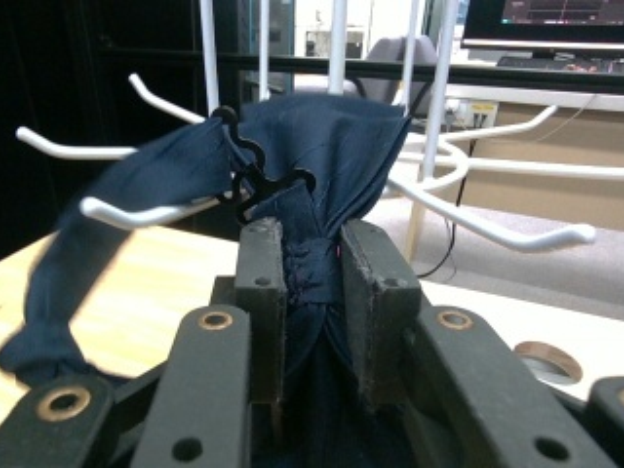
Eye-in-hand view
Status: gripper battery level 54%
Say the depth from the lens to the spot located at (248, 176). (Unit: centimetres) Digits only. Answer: 12
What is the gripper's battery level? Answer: The gripper's battery level is 54%.
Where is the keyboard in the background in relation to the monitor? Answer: The keyboard is on the desk, just below the monitor's screen.
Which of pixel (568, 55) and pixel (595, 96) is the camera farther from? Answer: pixel (568, 55)
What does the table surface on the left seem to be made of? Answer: It seems to be made of light-coloured wood.
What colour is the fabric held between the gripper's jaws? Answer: Dark navy blue
